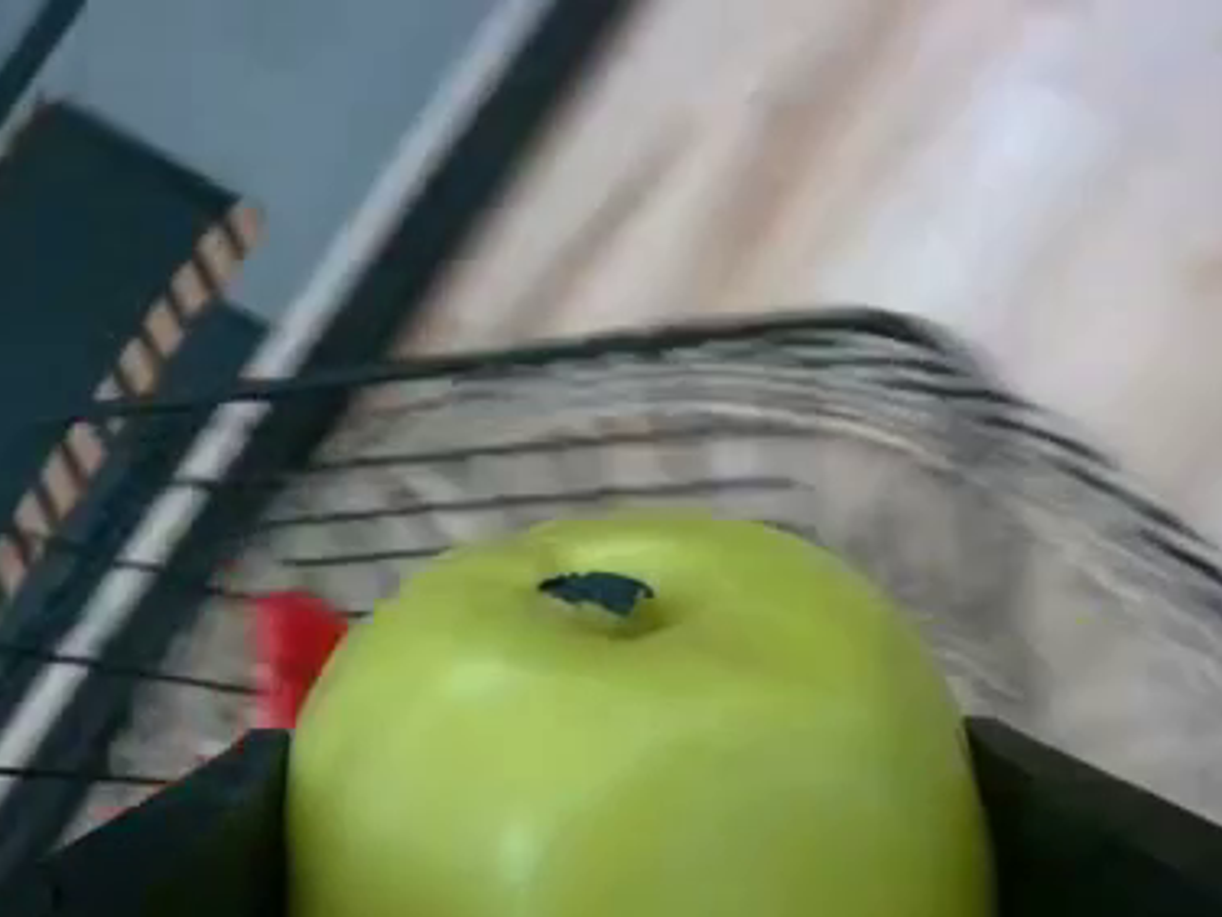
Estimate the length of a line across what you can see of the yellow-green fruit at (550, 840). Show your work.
True size: about 5.8 cm
Edge pixels: (290, 840), (983, 840)
Apparent size = 983 - 290 = 693 px
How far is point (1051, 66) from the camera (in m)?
0.335
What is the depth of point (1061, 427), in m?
0.306
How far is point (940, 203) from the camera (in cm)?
33.5
